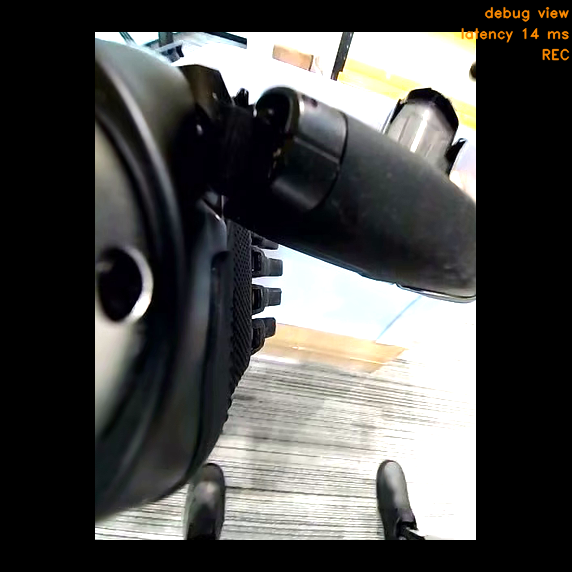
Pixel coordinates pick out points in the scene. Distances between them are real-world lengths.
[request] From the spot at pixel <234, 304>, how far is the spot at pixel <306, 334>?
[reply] 44.8 centimeters
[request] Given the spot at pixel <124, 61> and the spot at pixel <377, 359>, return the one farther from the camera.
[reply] the spot at pixel <377, 359>
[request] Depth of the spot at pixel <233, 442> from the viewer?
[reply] 51.5 centimeters
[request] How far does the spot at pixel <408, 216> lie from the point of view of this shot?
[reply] 6.4 centimeters
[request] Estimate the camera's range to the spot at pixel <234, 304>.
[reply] 8.0 centimeters
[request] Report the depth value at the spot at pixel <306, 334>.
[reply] 51.5 centimeters
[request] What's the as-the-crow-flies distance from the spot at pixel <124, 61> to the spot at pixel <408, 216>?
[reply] 6.8 centimeters
